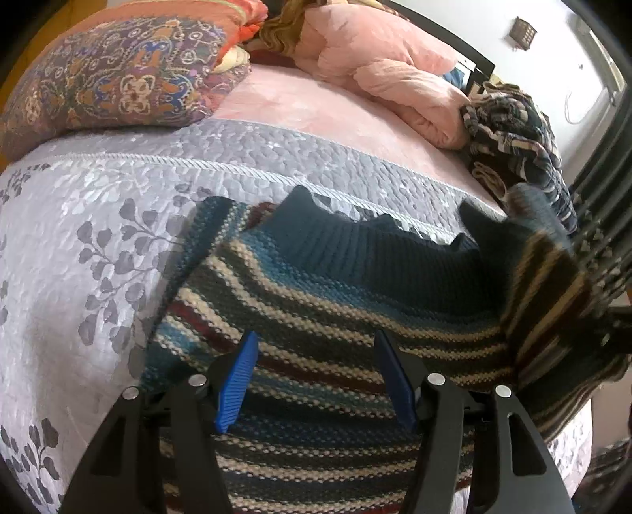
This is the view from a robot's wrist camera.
Question: Give me the range from the camera to point [171, 335].
[A] 3.5 cm
[B] 11.0 cm
[C] 6.3 cm
Answer: B

Question: what is distance of point [418, 136] to the camera
[A] 55.0 cm
[B] 93.8 cm
Answer: A

Question: closer to camera: point [219, 281] or point [385, 152]?
[A] point [385, 152]
[B] point [219, 281]
Answer: B

